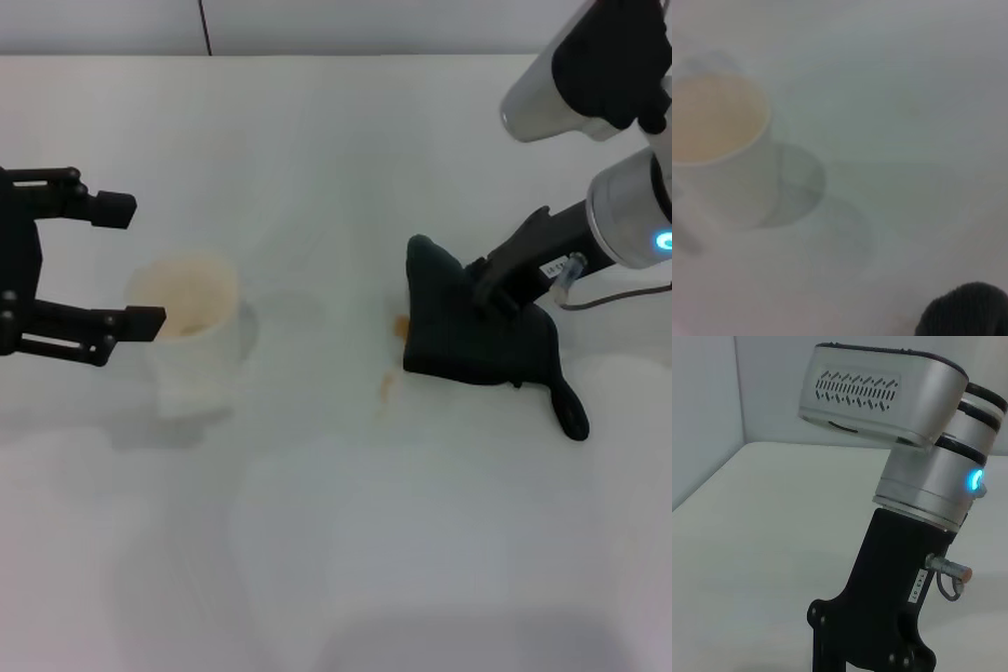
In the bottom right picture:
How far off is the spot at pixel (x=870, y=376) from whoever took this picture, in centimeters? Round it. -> about 37 centimeters
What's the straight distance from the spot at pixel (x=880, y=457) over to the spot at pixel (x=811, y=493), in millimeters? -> about 150 millimeters
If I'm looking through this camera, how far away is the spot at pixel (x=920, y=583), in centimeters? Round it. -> about 39 centimeters
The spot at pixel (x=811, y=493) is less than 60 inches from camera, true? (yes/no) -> yes
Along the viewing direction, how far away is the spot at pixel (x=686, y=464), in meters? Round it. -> about 0.83 meters
